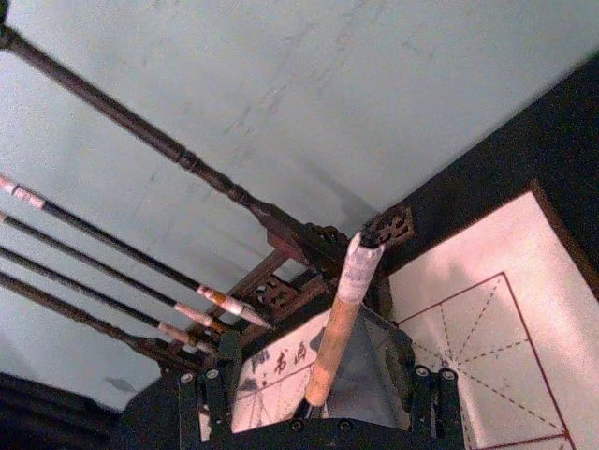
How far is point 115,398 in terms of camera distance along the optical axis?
2.914ft

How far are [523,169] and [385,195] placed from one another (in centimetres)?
14.4

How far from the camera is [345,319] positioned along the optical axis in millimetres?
182

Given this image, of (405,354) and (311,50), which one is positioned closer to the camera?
(405,354)

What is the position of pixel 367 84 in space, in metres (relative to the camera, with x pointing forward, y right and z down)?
(0.321, 0.061, -0.123)

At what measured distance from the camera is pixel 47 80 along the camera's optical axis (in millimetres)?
346

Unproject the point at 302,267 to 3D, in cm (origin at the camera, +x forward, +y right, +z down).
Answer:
(48.6, 0.7, 5.6)

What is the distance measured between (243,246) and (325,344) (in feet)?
0.975

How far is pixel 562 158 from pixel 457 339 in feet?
0.483

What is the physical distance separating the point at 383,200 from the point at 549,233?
0.189 m

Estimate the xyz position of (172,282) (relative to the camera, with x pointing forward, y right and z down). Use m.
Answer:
(0.543, -0.184, 0.084)

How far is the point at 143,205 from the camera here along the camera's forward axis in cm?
44.5

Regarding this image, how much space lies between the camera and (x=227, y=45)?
30.9 centimetres

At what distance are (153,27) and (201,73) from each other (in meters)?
0.051

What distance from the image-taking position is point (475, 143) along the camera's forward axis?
1.142 feet

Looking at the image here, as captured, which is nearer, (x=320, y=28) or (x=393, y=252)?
(x=320, y=28)

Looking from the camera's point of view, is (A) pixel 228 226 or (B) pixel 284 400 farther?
(A) pixel 228 226

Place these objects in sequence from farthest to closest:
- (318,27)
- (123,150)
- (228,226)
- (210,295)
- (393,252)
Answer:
(228,226) > (123,150) > (393,252) > (210,295) > (318,27)

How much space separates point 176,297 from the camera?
22.30 inches

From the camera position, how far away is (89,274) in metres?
0.553

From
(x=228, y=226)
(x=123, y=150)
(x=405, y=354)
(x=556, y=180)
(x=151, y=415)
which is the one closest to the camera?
(x=405, y=354)

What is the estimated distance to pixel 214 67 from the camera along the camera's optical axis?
1.058ft

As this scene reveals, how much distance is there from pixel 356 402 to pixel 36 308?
0.651 m
